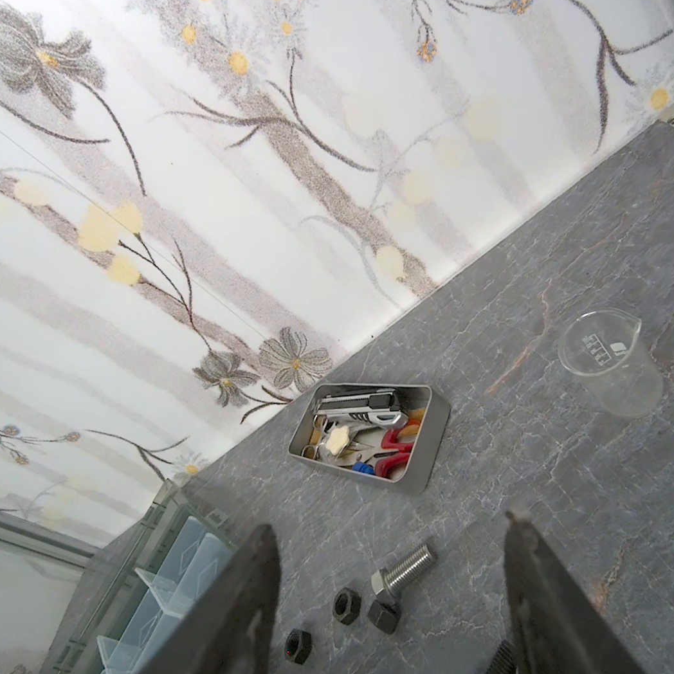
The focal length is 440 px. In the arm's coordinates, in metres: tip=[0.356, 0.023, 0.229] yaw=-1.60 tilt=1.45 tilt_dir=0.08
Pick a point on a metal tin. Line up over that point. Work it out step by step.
Metal tin: pixel (418, 393)
Where the gripper would land: below the picture
Offset right in the picture ≈ -0.124 m
Offset up in the picture ≈ 0.248 m
Picture right, in the arm's axes = (cos(yaw), sin(yaw)) = (cos(-1.60), sin(-1.60)) = (-0.029, -1.000)
Picture up, in the arm's axes = (-sin(yaw), cos(yaw)) = (1.000, -0.029)
Move = offset right × picture right + offset up × picture up = -0.124 × (-0.029, -1.000) + 0.248 × (1.000, -0.029) = (0.252, 0.117) m
Target = tip + move = (0.356, 0.023) + (0.252, 0.117) = (0.608, 0.140) m
Distance to move = √(0.252² + 0.117²) = 0.278 m
Lined up before moving (within 0.02 m)? 0.278 ≥ 0.02, so no
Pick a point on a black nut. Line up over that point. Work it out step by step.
Black nut: pixel (345, 599)
Where the gripper would land: below the picture
Offset right in the picture ≈ -0.224 m
Offset up in the picture ≈ 0.106 m
Picture right, in the arm's axes = (cos(yaw), sin(yaw)) = (cos(-1.60), sin(-1.60)) = (-0.029, -1.000)
Picture up, in the arm's axes = (-sin(yaw), cos(yaw)) = (1.000, -0.029)
Move = offset right × picture right + offset up × picture up = -0.224 × (-0.029, -1.000) + 0.106 × (1.000, -0.029) = (0.112, 0.221) m
Target = tip + move = (0.356, 0.023) + (0.112, 0.221) = (0.468, 0.244) m
Distance to move = √(0.112² + 0.221²) = 0.248 m
Lined up before moving (within 0.02 m)? 0.248 ≥ 0.02, so no
